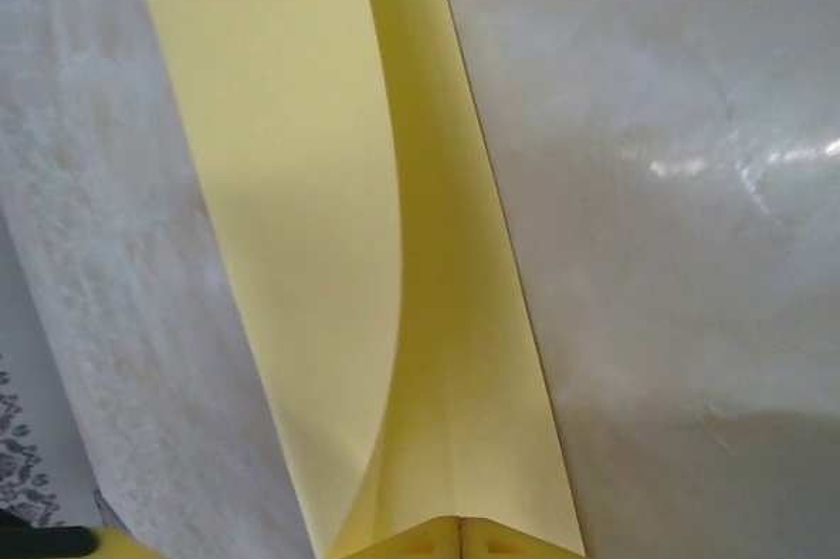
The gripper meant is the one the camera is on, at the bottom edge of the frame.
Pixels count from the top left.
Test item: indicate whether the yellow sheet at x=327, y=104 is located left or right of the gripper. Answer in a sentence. To line up with the yellow sheet at x=327, y=104, the gripper must shift left.
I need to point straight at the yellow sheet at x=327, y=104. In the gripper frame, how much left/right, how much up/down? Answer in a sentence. In the tool frame, pointing the fingers straight at the yellow sheet at x=327, y=104 calls for a shift of 2.6cm to the left and 6.6cm up.
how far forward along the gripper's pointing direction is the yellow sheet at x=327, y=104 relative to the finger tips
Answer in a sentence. To be level with the yellow sheet at x=327, y=104, the gripper must still advance 5.3cm.
